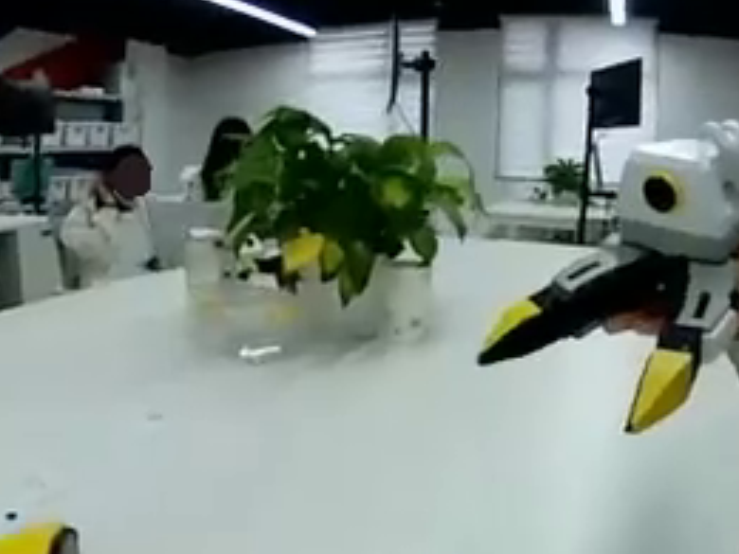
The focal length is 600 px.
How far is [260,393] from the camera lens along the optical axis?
0.66 m

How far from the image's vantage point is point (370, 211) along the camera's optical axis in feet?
2.61

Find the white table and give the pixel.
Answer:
[92,410]

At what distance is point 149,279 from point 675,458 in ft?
3.76

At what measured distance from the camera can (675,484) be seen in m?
0.44

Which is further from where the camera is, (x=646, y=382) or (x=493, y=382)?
(x=493, y=382)

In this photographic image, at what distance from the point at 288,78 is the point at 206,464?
6.12 m

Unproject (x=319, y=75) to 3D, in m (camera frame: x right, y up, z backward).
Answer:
(-0.546, 2.103, -6.036)

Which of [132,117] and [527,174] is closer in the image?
[527,174]

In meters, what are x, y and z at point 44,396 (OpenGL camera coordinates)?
(-0.381, -0.139, -0.617)

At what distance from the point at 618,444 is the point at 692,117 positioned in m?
5.59

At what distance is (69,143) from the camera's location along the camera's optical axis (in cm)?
558.4

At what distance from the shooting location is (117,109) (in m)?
6.20

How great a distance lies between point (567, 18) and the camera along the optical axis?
5.44 m

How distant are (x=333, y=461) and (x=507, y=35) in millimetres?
5985

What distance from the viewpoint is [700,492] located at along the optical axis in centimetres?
41.7

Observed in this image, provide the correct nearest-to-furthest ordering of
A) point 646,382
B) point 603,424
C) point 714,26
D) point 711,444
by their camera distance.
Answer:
point 646,382 < point 711,444 < point 603,424 < point 714,26

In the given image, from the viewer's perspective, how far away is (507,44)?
5.70 meters

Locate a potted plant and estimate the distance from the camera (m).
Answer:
[348,194], 0.800 m
